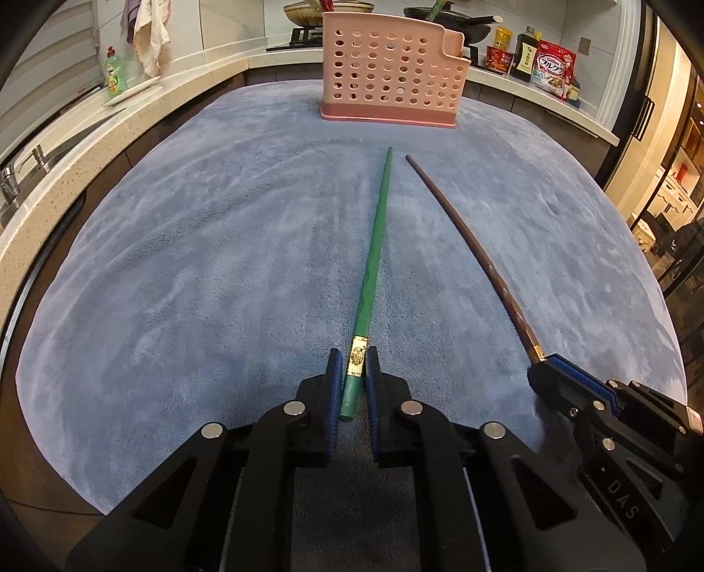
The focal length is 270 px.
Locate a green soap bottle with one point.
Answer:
(115, 73)

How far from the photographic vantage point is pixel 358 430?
107 mm

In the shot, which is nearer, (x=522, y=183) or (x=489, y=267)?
(x=489, y=267)

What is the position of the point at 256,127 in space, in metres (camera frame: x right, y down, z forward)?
(-0.117, -0.191, 0.274)

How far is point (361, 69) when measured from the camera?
0.240 m

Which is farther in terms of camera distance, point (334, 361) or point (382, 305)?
point (382, 305)

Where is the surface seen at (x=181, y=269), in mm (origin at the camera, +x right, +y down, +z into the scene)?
(-109, -10, 148)

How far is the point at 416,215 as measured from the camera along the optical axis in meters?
0.189

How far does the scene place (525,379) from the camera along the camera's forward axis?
0.399 ft

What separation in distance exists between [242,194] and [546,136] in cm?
56.7

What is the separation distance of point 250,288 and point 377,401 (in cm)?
9.6

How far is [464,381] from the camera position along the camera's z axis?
0.398 ft

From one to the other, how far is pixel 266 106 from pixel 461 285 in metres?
0.372

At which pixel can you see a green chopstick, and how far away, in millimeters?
(376, 246), 165 millimeters

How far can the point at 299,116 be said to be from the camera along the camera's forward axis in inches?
11.70

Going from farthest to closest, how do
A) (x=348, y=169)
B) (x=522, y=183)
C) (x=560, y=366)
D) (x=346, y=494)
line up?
(x=522, y=183)
(x=348, y=169)
(x=560, y=366)
(x=346, y=494)

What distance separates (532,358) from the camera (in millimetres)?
128

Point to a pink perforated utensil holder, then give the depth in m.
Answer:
(391,74), 0.245 m

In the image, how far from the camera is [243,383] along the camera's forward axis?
11.5 cm

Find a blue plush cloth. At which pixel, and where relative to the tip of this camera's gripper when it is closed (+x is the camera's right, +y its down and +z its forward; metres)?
[198, 246], offset (-0.104, -0.061, 0.030)

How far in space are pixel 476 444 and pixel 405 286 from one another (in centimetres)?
10.0
